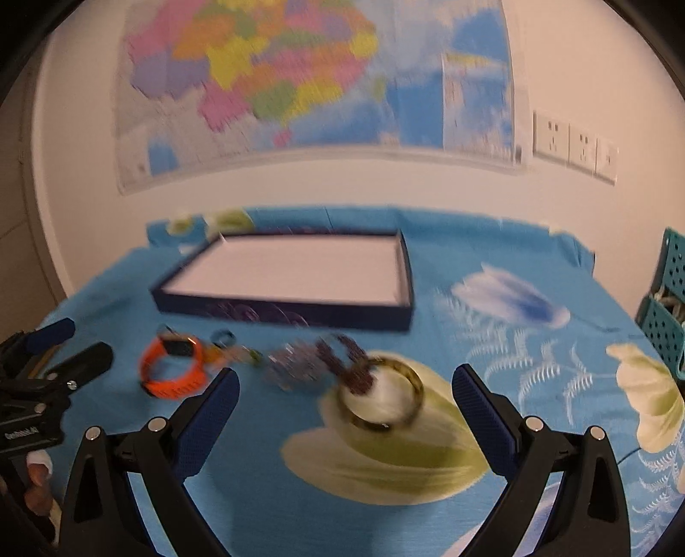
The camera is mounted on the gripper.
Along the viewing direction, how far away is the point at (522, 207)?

39.2 cm

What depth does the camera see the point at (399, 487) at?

11.9 cm

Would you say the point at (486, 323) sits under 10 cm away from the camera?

No

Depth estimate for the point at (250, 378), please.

19.4 cm

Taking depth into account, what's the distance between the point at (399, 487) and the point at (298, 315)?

16.7 cm

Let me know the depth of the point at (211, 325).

25.1 cm

